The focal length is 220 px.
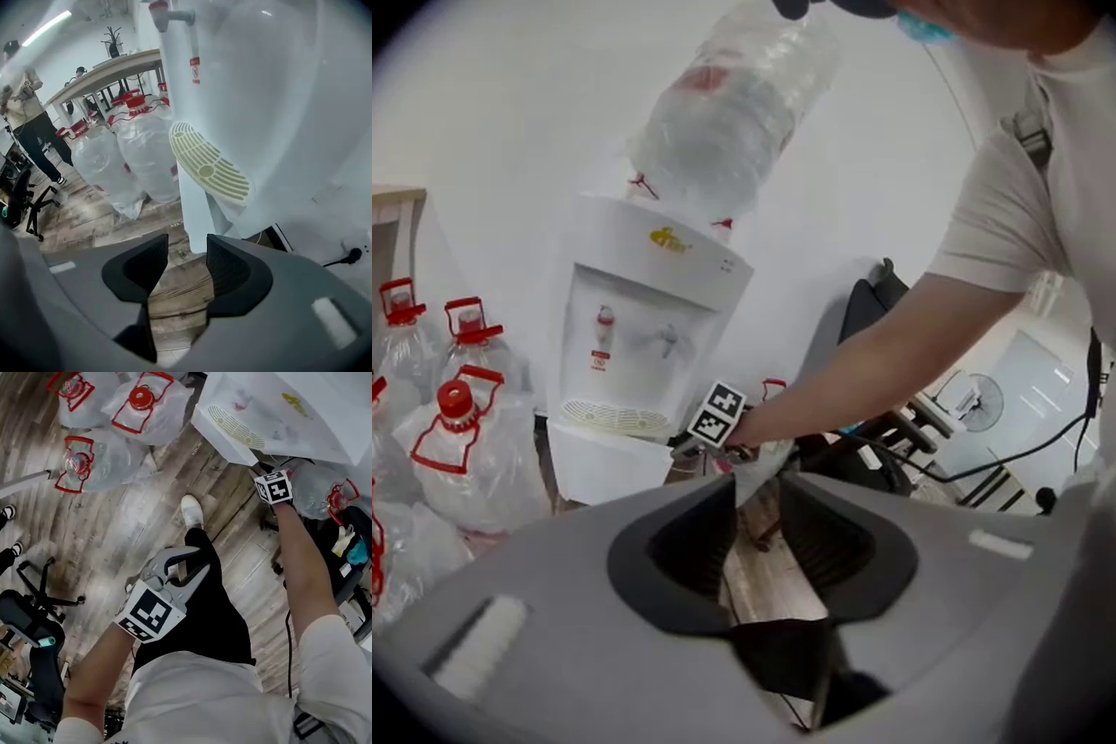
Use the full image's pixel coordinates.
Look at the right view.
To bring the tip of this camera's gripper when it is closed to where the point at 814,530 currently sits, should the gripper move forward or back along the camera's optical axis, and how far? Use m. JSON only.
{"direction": "back", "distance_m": 0.037}

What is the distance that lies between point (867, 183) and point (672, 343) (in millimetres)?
811

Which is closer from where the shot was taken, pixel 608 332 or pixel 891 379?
pixel 891 379

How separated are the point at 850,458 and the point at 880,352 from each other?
0.673 metres

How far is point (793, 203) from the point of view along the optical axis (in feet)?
1.763

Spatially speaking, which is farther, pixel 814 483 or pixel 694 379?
pixel 694 379

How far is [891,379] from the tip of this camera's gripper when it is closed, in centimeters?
22.2

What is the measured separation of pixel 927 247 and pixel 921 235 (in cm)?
9.1

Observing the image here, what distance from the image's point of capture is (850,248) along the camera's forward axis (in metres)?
0.674

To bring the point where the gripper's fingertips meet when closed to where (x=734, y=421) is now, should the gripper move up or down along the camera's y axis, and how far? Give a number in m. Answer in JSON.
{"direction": "down", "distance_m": 0.030}

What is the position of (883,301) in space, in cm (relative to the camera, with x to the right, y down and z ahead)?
(54.3, -27.9, 74.6)

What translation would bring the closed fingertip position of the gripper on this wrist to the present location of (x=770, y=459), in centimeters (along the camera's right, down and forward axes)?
(7.1, 24.1, 58.6)

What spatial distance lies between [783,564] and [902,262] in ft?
4.482

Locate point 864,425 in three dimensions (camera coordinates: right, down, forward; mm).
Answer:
(330, 147, 540)

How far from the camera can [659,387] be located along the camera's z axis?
455 mm

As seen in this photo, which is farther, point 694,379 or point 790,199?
point 790,199

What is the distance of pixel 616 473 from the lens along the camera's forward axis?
19.29 inches

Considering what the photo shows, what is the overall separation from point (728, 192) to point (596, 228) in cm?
23.7

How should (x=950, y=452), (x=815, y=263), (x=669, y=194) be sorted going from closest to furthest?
(x=669, y=194), (x=815, y=263), (x=950, y=452)

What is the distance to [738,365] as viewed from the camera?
826 mm

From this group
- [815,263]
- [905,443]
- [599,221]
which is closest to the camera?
[599,221]

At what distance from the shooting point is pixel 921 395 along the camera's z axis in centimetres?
100.8

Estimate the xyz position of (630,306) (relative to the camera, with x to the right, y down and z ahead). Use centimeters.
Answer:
(-18.7, -10.7, 33.1)

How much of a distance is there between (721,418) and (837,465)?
569 mm

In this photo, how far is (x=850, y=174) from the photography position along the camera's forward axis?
0.512 metres

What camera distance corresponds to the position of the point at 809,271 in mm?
689

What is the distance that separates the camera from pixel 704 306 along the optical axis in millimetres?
368
